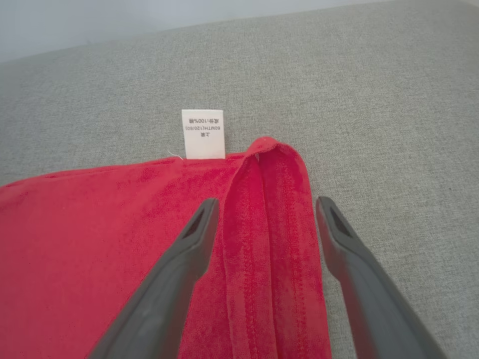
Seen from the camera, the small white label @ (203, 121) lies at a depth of 6.0 in.
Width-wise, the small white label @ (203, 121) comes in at 1.0 in.
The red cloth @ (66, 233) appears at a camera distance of 6.1 in.
